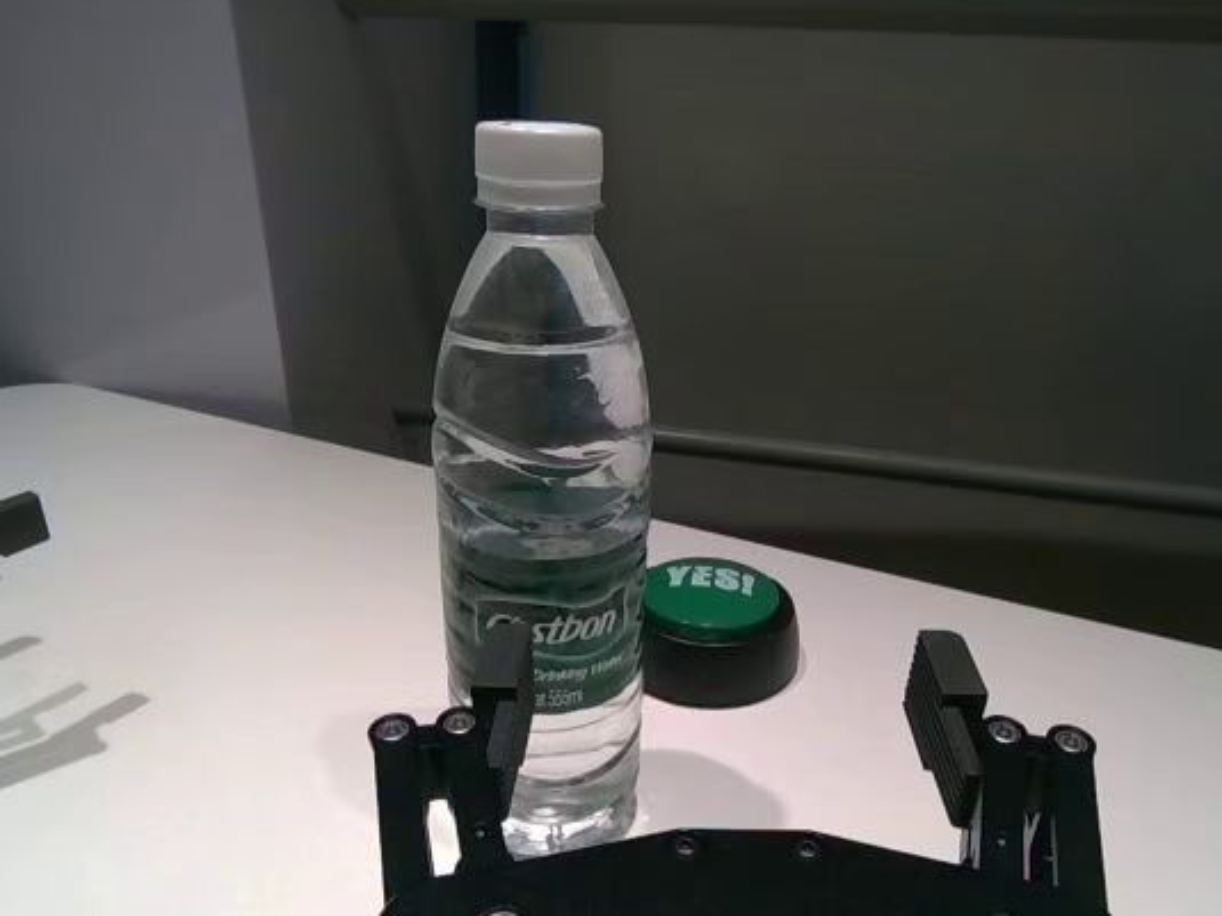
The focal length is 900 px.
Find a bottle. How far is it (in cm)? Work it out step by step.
Position in the image: (544, 430)
Endpoints: (439, 487), (647, 487)
Apparent size = 647 - 439 = 208 px
Real size: about 5.9 cm
Depth = focal length * real size / apparent size = 900 * 5.9 / 208 = 25.5 cm
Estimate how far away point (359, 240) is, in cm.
76.1
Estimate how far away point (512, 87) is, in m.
0.924
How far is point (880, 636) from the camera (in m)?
0.449
